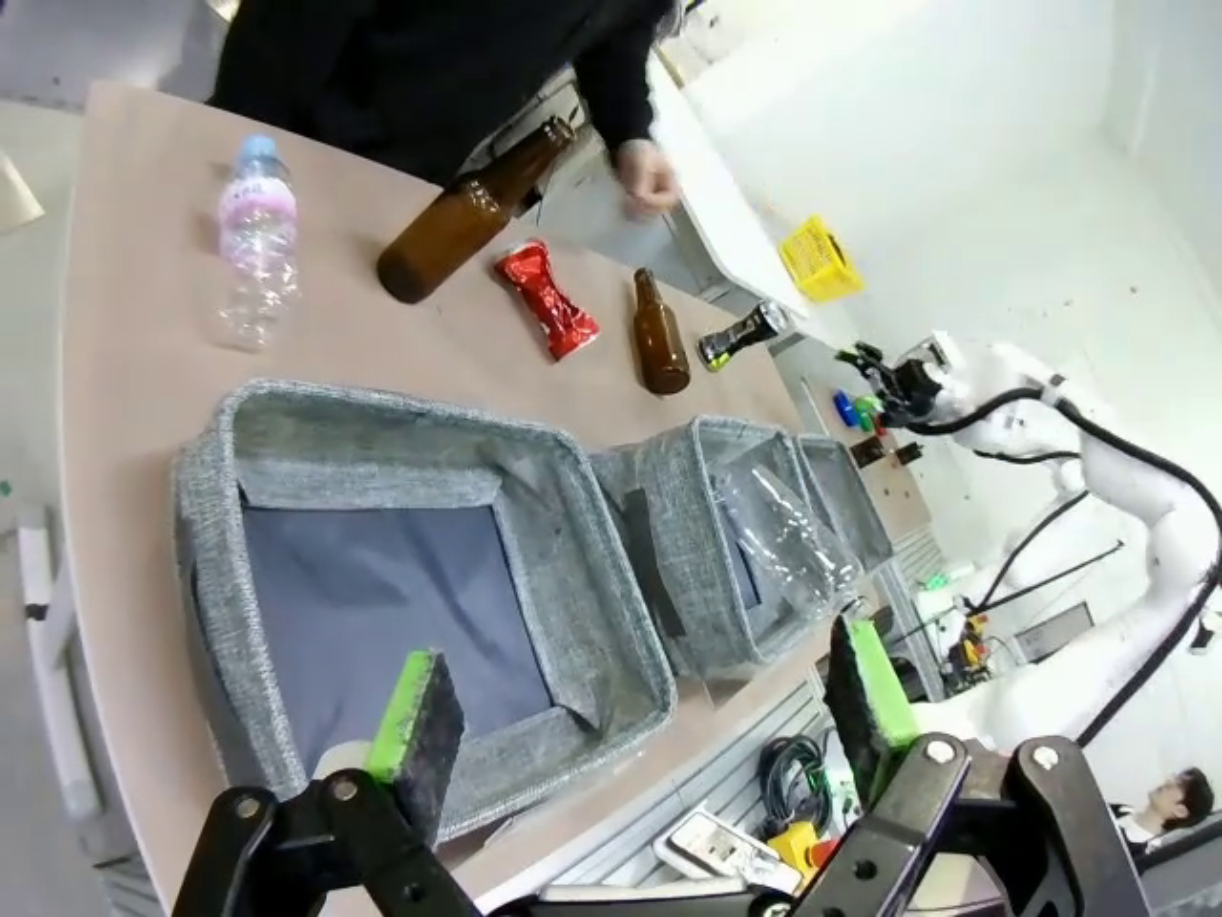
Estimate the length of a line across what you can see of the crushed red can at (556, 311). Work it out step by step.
True size: about 11.5 cm
Edge pixels: (516, 249), (579, 347)
Apparent size = sqrt((579 - 516)^2 + (347 - 249)^2) = 117 px
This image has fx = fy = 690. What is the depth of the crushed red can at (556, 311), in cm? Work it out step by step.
Distance = focal length * true size / apparent size = 690 * 11.5 / 117 = 67.8 cm
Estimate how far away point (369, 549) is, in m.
0.401
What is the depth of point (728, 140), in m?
2.067
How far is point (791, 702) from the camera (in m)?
1.045
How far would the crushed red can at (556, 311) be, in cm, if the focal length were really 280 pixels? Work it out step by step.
Distance = focal length * true size / apparent size = 280 * 11.5 / 117 = 27.5 cm
